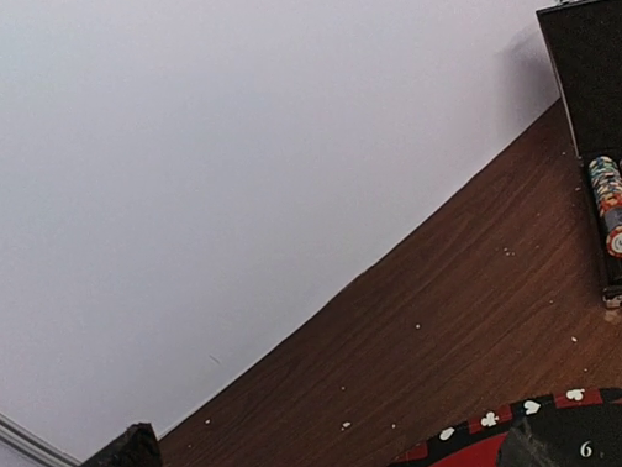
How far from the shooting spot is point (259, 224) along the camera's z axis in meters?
0.51

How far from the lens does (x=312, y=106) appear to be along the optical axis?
18.87 inches

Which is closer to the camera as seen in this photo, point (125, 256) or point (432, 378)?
point (432, 378)

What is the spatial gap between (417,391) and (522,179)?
0.34 meters

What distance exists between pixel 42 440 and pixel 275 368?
386 mm

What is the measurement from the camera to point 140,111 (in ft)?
1.34

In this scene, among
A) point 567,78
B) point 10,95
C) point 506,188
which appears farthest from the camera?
point 506,188

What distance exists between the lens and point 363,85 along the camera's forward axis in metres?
0.49

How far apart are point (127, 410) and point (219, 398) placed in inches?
5.49

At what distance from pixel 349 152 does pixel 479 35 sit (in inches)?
10.71

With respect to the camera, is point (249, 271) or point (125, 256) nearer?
point (125, 256)

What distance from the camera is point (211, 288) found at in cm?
51.0

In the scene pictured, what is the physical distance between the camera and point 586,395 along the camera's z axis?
0.29m

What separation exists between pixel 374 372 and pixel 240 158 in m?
0.29

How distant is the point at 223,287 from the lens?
1.694 ft

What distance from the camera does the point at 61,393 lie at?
18.71 inches

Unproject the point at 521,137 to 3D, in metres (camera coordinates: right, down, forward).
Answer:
(0.342, -0.158, 0.607)

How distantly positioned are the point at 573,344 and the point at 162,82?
496 mm

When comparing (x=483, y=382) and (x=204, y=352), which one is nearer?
(x=483, y=382)

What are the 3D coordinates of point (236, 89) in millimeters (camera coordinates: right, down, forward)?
(-84, -160, 440)

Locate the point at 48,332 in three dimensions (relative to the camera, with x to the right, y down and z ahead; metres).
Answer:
(-0.333, 0.123, 0.444)

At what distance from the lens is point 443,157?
1.884 feet

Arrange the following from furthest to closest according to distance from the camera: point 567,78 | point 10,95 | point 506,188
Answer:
1. point 506,188
2. point 567,78
3. point 10,95
